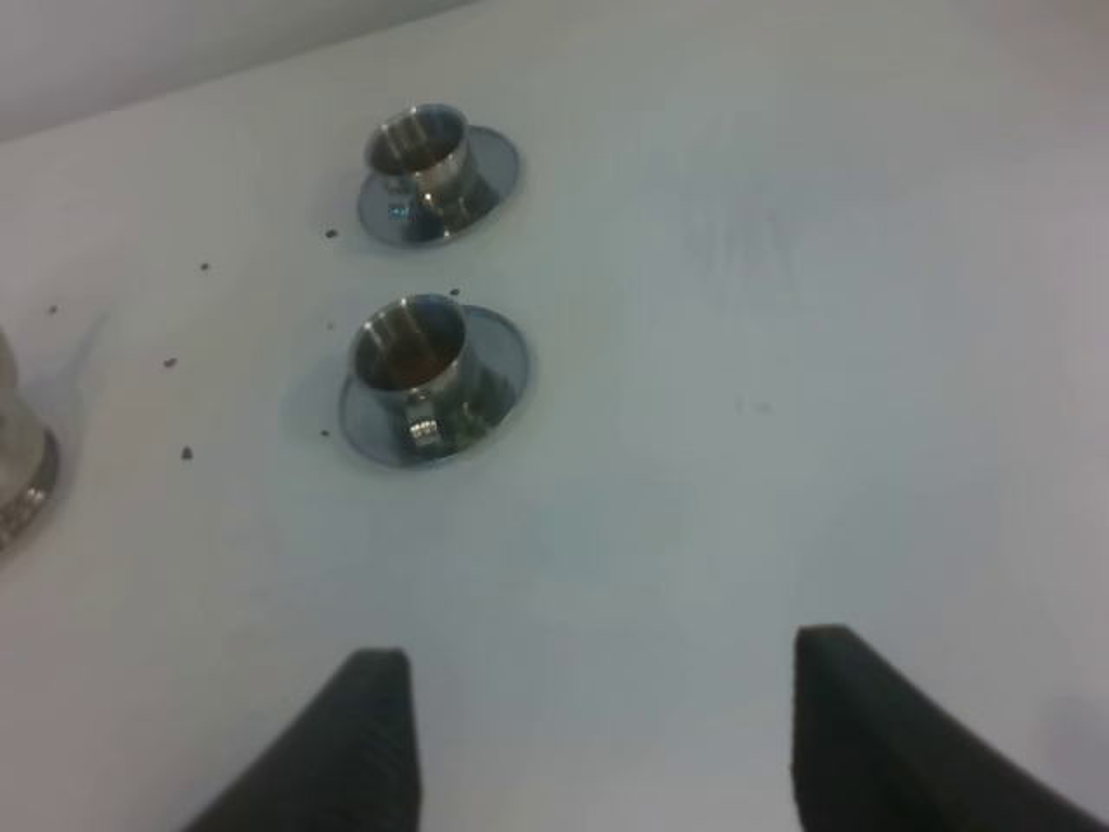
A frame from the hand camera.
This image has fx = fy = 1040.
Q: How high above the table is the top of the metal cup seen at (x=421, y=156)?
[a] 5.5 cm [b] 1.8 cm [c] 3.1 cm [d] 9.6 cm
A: a
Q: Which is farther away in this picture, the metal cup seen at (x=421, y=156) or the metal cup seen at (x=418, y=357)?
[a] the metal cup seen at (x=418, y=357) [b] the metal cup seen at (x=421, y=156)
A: b
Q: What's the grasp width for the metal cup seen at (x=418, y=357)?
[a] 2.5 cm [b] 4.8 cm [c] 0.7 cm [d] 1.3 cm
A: b
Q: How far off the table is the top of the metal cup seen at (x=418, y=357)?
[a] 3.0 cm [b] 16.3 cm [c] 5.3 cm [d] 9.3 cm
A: c
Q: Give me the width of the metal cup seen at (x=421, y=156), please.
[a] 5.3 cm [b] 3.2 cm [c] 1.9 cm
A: a
